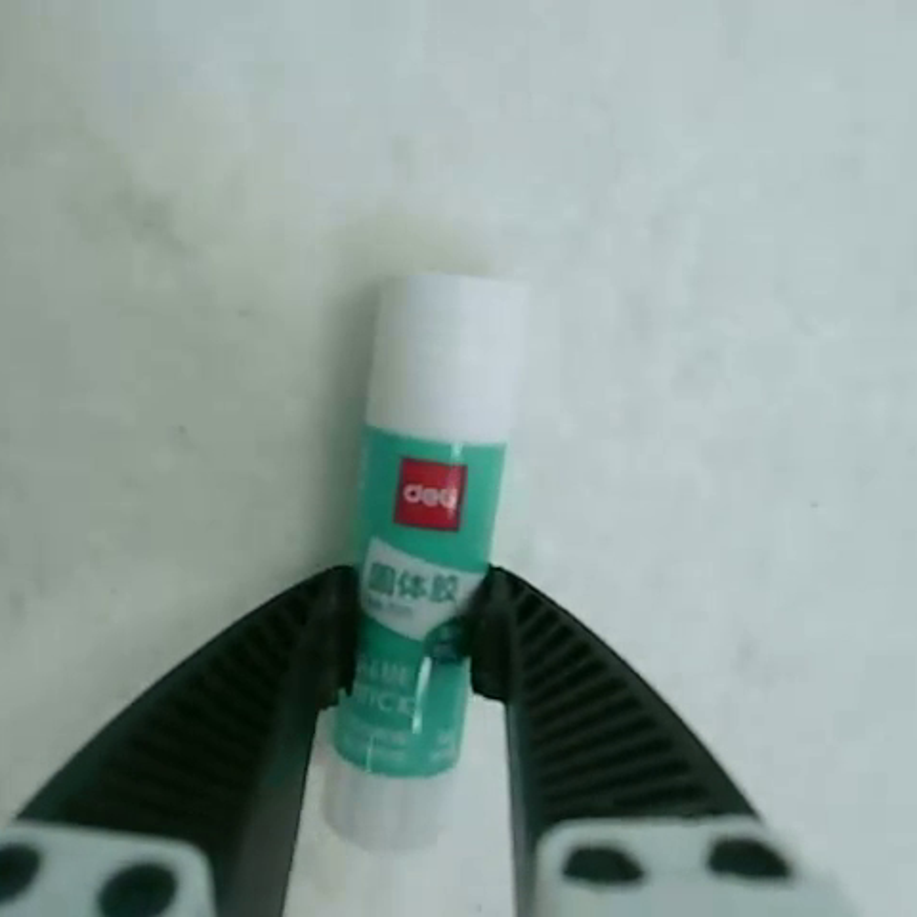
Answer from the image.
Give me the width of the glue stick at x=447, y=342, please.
That'd be about 0.7 in.

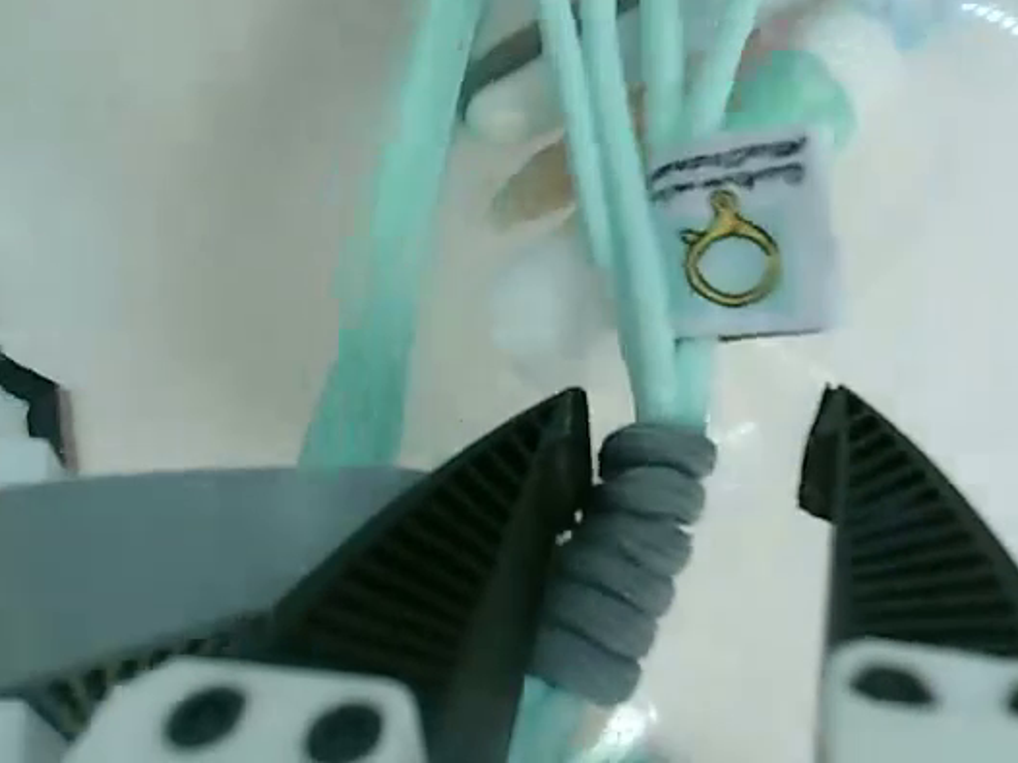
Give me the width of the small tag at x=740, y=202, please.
That'd be about 1.0 in.

